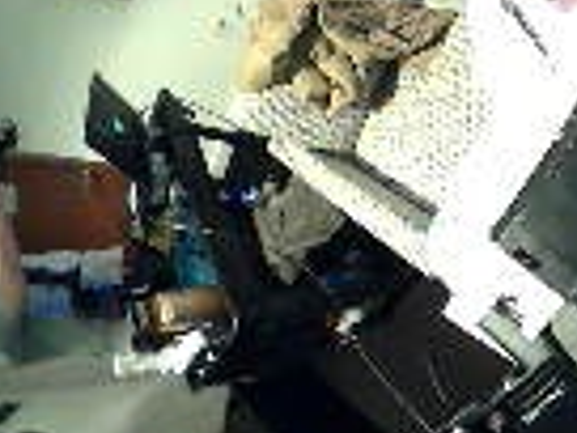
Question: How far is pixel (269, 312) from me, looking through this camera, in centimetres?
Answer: It's roughly 77 centimetres from the lens.

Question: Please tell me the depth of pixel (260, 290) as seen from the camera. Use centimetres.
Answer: Around 81 centimetres.

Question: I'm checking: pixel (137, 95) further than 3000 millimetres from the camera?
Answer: no

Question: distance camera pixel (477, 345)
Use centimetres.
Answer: About 102 centimetres from the camera.

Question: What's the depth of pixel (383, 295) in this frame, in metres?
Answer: Its depth is about 1.11 metres.

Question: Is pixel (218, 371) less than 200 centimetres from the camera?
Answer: yes

